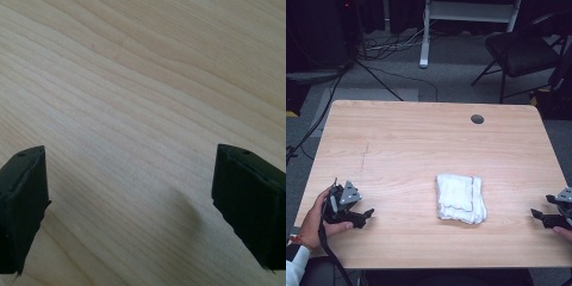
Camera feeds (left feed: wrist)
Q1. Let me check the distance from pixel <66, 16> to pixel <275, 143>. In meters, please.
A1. Approximately 0.144 meters.

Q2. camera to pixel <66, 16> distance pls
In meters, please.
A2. Depth: 0.161 meters.

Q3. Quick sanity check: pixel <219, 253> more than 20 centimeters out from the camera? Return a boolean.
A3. false

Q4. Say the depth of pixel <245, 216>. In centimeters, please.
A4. The camera is 8.2 centimeters from pixel <245, 216>.

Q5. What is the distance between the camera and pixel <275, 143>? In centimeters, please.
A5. Around 14.5 centimeters.

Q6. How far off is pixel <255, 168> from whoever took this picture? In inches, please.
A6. Maybe 3.1 inches.

